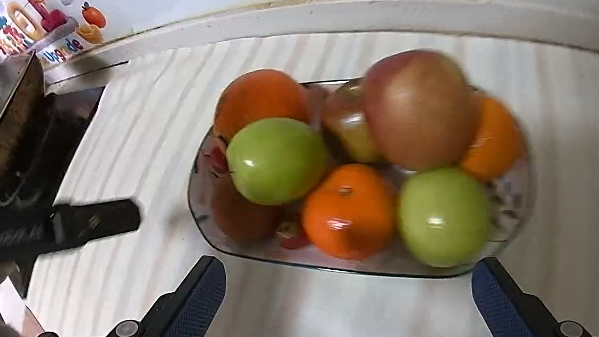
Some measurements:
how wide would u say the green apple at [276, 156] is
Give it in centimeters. ~5.4 centimeters
